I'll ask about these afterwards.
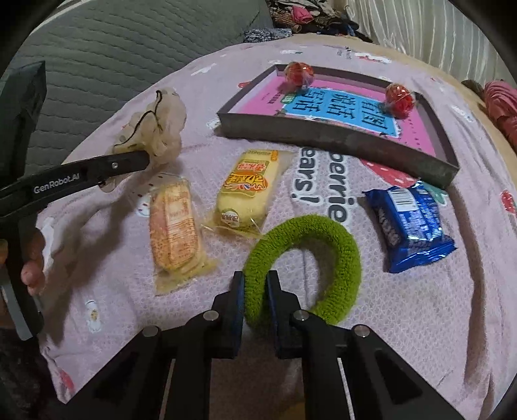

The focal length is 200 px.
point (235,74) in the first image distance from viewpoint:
369 mm
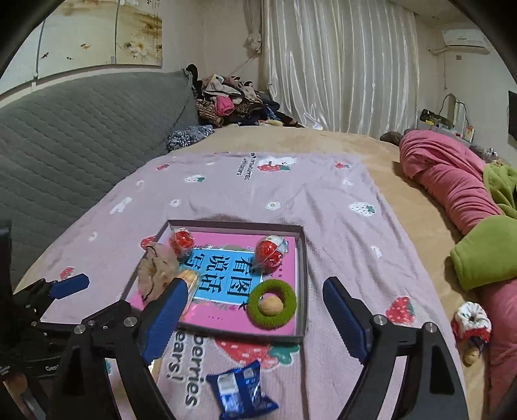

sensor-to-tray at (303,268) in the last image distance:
338 mm
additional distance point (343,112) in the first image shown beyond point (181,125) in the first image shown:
71 mm
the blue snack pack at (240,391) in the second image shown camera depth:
170 mm
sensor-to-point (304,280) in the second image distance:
308 mm
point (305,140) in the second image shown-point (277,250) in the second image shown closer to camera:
point (277,250) in the second image shown
